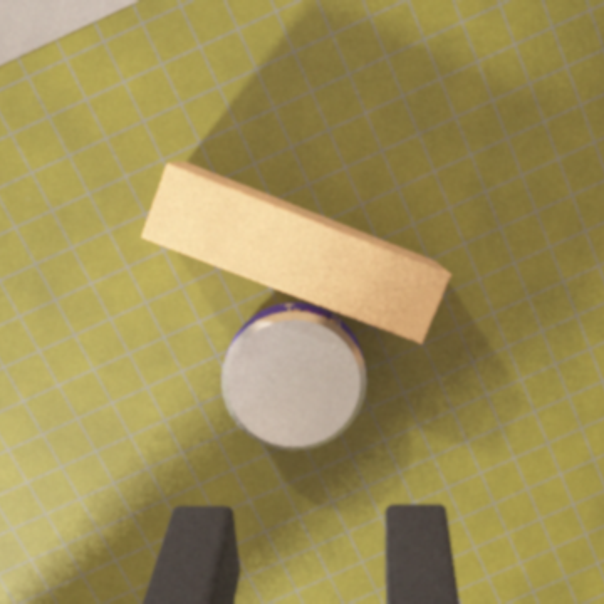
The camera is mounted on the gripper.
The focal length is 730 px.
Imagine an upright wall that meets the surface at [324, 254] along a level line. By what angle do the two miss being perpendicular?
0 degrees
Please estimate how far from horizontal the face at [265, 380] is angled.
0 degrees
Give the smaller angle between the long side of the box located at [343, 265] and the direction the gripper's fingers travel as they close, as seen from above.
23 degrees
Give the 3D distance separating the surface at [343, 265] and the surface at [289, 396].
0.09 m
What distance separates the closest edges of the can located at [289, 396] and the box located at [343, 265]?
0.01 m
